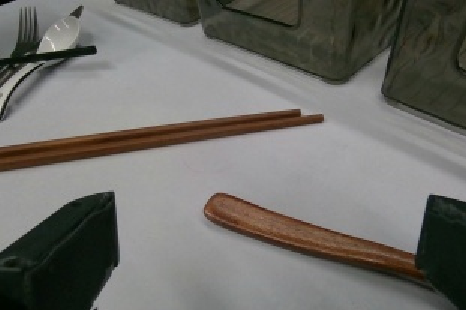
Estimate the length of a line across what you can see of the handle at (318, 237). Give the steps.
Actual span ≈ 1.3 cm
Edge pixels: (313, 255), (321, 228)
Span in pixels = √((321 - 313)² + (255 - 228)²) = 28 px
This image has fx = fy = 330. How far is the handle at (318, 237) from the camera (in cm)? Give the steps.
Distance from the camera = focal length · actual span / span in pixels = 330 · 1.3 / 28 = 15.3 cm
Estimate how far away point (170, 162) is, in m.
0.195
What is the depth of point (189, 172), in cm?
18.7
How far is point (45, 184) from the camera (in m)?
0.199
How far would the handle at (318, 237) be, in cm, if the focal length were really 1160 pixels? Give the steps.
Distance from the camera = focal length · actual span / span in pixels = 1160 · 1.3 / 28 = 53.9 cm
